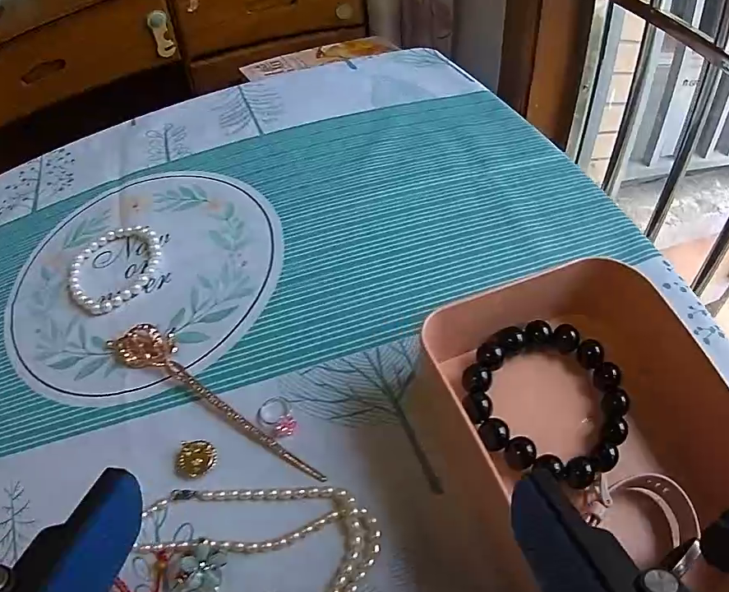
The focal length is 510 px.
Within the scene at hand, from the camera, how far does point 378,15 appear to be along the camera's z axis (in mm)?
839

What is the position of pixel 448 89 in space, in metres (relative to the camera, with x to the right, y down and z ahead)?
(0.082, -0.196, 0.448)

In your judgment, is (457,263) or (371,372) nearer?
(371,372)

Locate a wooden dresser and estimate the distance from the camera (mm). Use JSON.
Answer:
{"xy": [127, 30], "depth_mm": 708}

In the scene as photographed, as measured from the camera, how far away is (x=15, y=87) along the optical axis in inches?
27.00

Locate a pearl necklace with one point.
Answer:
[349, 557]

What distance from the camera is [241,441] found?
0.23 m

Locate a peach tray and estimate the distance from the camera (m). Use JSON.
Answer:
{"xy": [703, 359], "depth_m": 0.204}

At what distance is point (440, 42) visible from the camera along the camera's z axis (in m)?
0.90

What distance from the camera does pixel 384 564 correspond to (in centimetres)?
19.5

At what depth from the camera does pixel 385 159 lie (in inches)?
14.68

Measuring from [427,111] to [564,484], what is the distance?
32.6cm

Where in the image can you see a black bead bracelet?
[551, 400]

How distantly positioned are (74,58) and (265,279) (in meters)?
0.72

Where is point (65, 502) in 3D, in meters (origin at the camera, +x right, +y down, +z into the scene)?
(-0.152, 0.104, 0.209)

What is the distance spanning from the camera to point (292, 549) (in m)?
0.20

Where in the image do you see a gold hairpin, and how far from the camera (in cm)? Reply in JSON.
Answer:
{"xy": [209, 392], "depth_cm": 24.4}

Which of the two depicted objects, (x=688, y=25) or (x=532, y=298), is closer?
(x=532, y=298)

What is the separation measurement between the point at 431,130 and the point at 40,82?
0.73 metres

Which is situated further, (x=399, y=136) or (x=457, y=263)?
(x=399, y=136)

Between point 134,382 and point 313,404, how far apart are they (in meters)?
0.10

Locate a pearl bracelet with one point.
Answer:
(115,269)

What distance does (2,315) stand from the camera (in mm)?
291
